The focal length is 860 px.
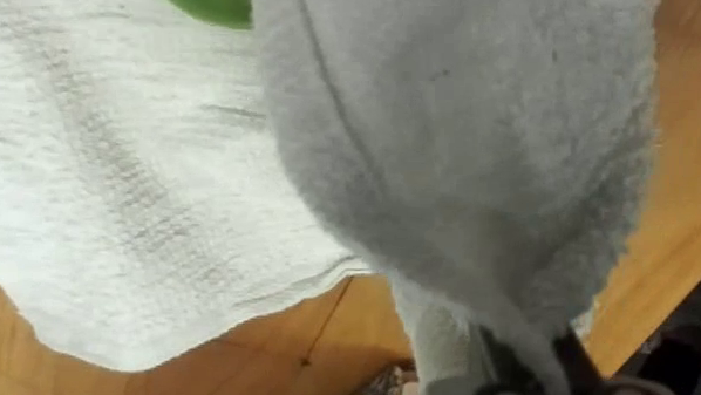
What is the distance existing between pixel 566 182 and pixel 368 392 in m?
0.27

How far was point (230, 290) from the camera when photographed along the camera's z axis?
0.35m

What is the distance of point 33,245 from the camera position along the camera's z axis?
0.33m

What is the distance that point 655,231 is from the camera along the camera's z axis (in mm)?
340

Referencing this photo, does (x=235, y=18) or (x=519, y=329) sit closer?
(x=519, y=329)

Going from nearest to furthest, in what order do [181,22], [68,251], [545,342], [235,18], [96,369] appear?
1. [545,342]
2. [235,18]
3. [181,22]
4. [68,251]
5. [96,369]

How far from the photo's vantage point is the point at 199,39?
29.1 cm

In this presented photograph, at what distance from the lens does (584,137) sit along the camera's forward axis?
0.15m

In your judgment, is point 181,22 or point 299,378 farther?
point 299,378

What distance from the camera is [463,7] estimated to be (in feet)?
0.52

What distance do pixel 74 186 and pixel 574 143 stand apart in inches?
8.31

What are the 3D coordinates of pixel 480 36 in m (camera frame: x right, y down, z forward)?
(0.024, -0.029, 0.159)

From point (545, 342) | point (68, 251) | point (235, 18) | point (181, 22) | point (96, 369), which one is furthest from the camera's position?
point (96, 369)

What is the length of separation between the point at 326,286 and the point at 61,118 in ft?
0.41

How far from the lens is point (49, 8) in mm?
285

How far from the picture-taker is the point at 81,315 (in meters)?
0.34

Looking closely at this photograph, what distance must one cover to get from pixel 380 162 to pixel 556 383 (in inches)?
1.98

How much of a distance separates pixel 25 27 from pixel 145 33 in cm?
3.9

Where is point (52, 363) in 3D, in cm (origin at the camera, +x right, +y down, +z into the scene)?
(-13.9, 7.8, 40.0)

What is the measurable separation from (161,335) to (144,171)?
7.2 cm

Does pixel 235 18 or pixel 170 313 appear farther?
pixel 170 313

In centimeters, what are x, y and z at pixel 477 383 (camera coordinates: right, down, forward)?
(2.0, 2.9, 13.3)

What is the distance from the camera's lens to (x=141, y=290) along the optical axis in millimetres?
336
